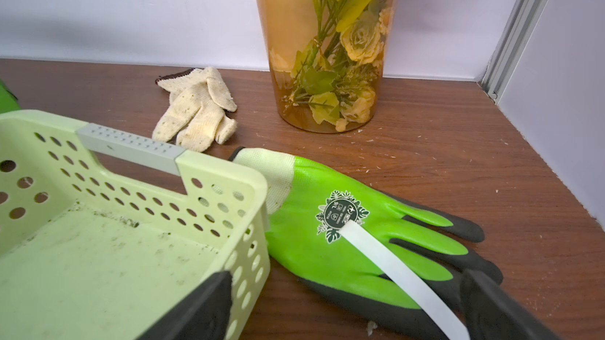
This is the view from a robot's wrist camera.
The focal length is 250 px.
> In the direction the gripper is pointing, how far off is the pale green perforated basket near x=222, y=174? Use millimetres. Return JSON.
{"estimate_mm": 61}
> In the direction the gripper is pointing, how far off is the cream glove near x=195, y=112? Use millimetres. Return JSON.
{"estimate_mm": 239}
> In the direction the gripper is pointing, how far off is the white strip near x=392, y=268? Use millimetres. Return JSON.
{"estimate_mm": 56}
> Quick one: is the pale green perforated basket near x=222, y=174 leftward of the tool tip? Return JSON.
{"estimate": true}
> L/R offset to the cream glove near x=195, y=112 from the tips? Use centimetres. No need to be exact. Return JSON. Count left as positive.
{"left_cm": 18}
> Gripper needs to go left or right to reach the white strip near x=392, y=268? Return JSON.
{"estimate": "right"}
